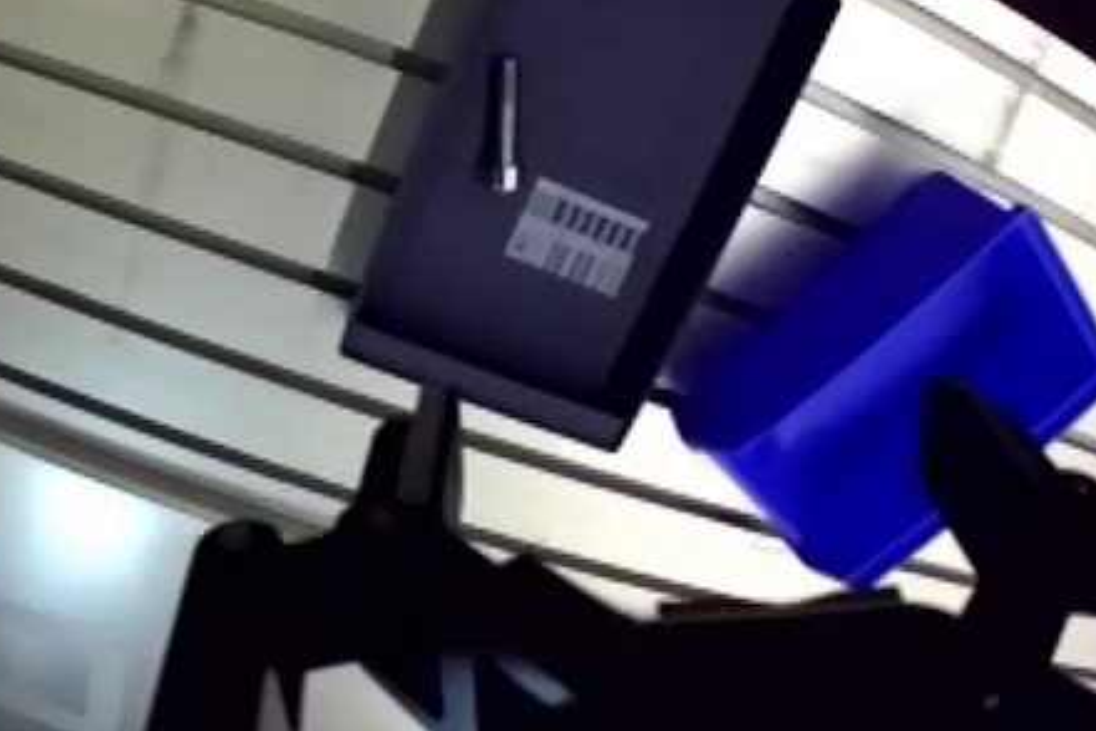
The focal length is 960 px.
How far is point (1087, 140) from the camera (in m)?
0.388
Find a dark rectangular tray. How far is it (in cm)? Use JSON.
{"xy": [659, 31], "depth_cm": 36.0}
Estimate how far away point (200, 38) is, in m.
0.360
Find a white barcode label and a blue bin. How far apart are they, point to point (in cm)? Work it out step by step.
White barcode label: pixel (572, 222), depth ≈ 38.7 cm
Blue bin: pixel (898, 376), depth ≈ 42.8 cm
Difference across the image ≈ 17.2 cm
Depth difference = 42.8 - 38.7 = 4.1 cm
Straight-line distance = √(difference across the image² + depth difference²) = √(17.2² + 4.1²) = 17.7 cm
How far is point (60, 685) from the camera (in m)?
0.470
